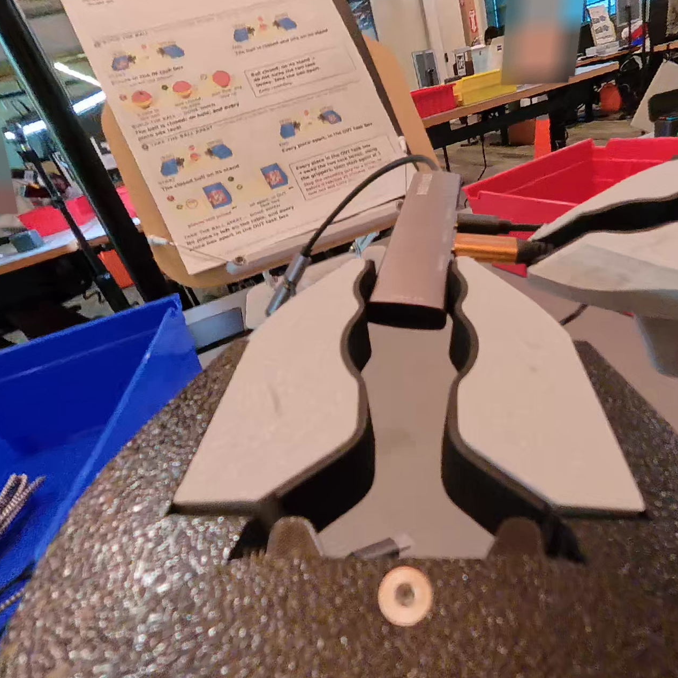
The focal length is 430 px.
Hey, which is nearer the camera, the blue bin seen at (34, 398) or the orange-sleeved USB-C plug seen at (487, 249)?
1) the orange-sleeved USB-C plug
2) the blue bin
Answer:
1
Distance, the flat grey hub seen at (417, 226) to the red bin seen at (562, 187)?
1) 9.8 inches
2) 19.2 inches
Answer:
2
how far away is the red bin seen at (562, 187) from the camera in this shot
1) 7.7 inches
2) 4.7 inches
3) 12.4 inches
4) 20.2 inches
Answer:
4
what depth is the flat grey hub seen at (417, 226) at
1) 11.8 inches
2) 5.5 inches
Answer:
2
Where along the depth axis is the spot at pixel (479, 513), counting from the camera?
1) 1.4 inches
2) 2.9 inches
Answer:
2
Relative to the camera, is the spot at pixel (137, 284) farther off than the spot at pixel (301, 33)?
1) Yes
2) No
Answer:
1
